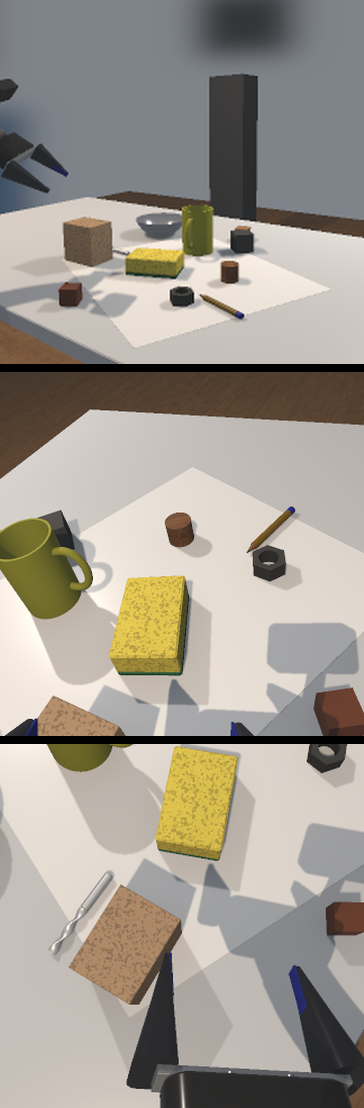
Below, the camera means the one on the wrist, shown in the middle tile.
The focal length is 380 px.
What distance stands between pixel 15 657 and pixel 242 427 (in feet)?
1.923

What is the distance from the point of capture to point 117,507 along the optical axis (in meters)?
0.641

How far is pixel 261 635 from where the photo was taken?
42.3cm

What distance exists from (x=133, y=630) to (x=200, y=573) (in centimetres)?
13.4

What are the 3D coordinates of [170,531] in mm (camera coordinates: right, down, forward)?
(-16, -31, 528)

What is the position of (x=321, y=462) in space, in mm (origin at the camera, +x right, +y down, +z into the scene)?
(229, -150, 638)

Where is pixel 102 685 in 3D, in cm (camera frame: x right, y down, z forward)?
(-8.5, 14.0, 40.8)

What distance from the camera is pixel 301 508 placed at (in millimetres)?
565

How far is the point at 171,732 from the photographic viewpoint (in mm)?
362

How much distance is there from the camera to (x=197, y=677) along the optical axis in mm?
399

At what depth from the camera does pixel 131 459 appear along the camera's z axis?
74.9 centimetres

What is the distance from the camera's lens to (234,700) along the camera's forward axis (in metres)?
0.375

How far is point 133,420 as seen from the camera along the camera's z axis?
0.879 metres

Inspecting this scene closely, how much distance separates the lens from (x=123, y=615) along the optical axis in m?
0.423
